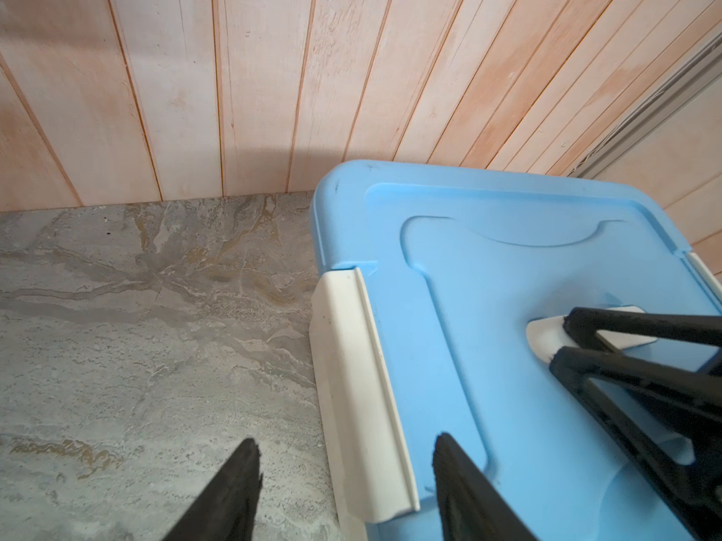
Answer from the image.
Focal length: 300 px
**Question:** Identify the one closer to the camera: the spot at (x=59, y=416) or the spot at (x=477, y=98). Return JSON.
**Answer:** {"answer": "spot at (x=59, y=416)"}

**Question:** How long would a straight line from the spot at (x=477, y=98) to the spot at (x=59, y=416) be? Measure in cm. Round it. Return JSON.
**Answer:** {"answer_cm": 52}

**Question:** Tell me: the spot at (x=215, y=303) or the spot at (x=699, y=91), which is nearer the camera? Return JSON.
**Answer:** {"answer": "spot at (x=215, y=303)"}

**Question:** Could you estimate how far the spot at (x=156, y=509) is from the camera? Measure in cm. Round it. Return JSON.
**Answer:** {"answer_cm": 21}

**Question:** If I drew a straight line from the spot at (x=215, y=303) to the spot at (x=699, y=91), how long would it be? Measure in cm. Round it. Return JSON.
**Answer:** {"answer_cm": 78}

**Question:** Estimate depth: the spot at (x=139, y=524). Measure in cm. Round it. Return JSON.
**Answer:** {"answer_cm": 20}

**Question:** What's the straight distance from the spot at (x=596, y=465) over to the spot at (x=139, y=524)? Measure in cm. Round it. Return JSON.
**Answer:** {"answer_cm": 29}

